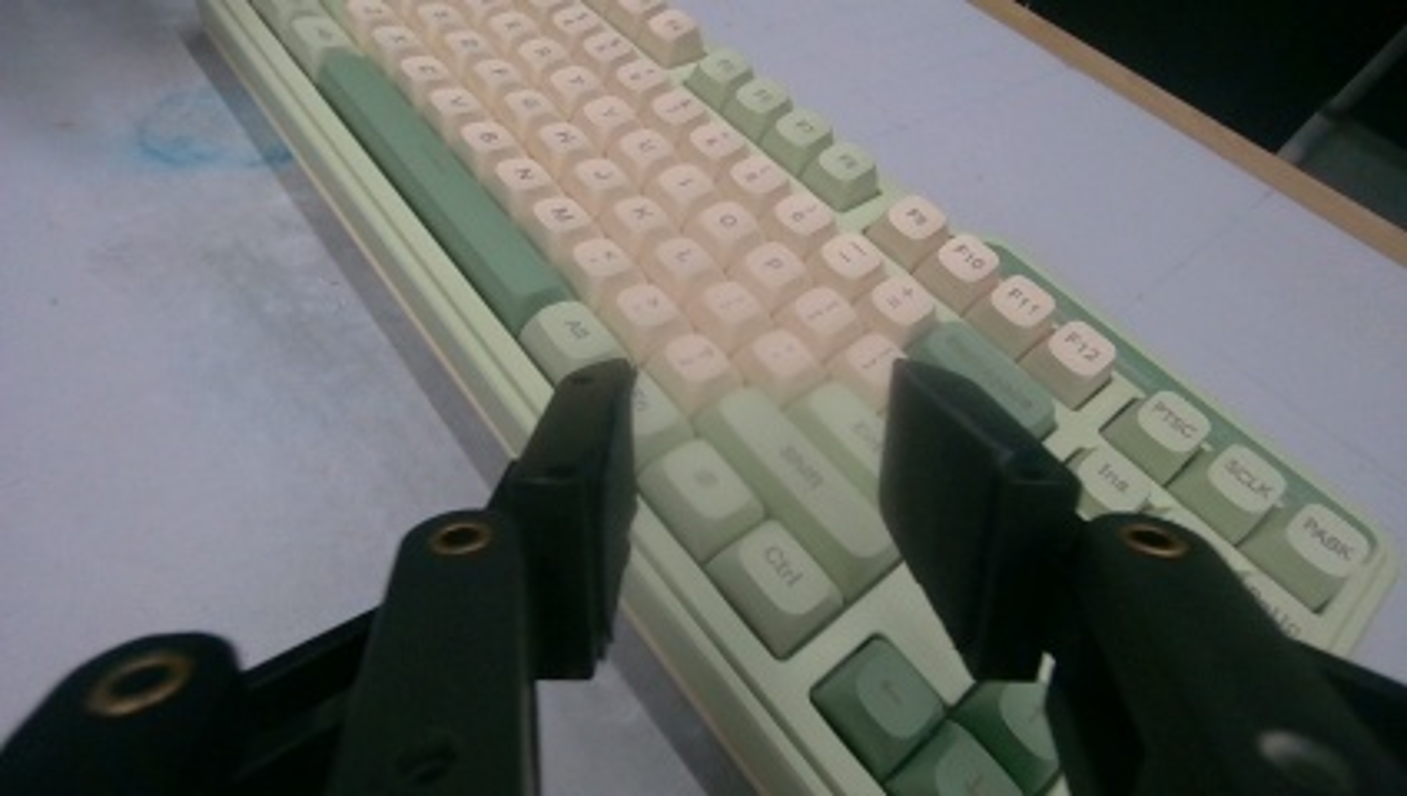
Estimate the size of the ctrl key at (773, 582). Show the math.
Real size ≈ 2.1 cm
Endpoints: (739, 542), (811, 628)
Size in the image = √((811 − 739)² + (628 − 542)²) = 112 px
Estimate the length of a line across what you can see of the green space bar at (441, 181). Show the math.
Real size ≈ 1.6 cm
Endpoints: (412, 205), (459, 167)
Size in the image = √((459 − 412)² + (205 − 167)²) = 60 px
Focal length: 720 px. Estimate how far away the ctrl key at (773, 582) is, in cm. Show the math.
Distance = focal length × real size / size in the image = 720 × 2.1 / 112 = 13.5 cm
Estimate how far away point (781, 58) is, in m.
0.330
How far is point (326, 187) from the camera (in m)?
0.208
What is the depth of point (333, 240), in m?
0.207
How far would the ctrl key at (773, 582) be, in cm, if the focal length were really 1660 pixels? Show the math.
Distance = focal length × real size / size in the image = 1660 × 2.1 / 112 = 31.1 cm
